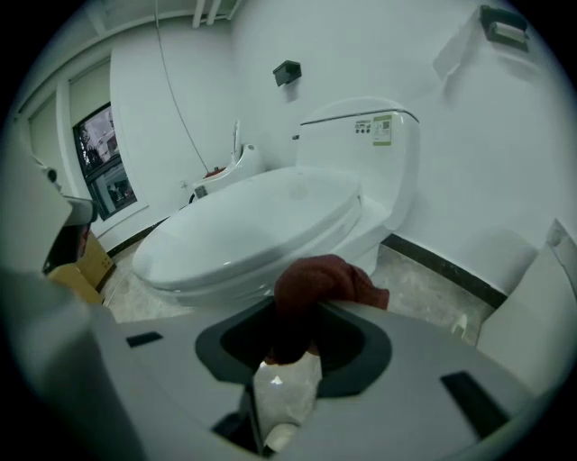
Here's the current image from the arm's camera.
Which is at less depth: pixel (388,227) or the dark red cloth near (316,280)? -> Looks like the dark red cloth near (316,280).
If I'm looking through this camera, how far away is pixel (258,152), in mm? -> Depth: 1002 mm.
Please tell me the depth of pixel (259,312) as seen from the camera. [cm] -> Depth: 7.9 cm.
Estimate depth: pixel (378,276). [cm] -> About 56.3 cm from the camera.
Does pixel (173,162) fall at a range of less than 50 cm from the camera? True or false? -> False.
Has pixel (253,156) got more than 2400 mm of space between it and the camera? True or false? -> False.
